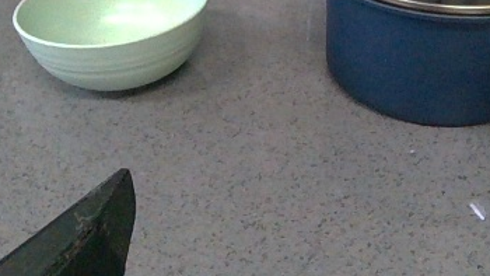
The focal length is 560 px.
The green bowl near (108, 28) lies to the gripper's left.
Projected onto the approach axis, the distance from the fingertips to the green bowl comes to 32.4 centimetres.
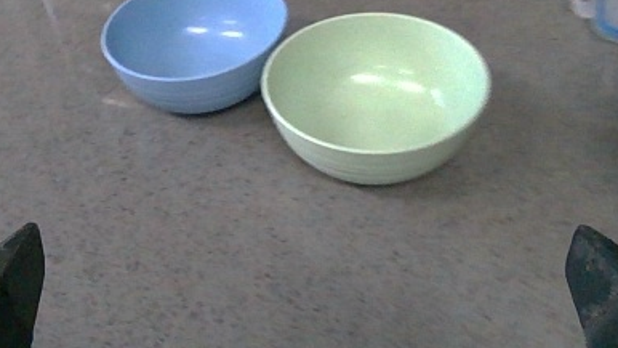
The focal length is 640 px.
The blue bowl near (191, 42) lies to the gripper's left.
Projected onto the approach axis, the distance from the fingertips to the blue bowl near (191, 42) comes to 38.3 centimetres.
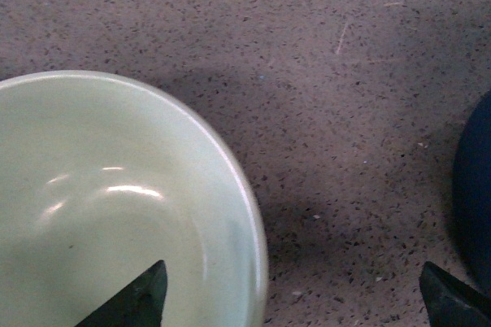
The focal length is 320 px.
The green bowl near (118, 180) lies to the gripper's left.
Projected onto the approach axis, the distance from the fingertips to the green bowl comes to 5.2 centimetres.
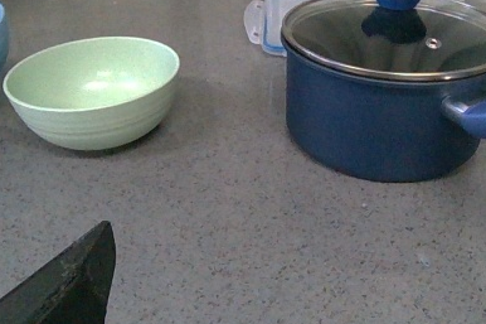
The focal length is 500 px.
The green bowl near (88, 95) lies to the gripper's left.
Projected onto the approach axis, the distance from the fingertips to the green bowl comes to 32.2 centimetres.
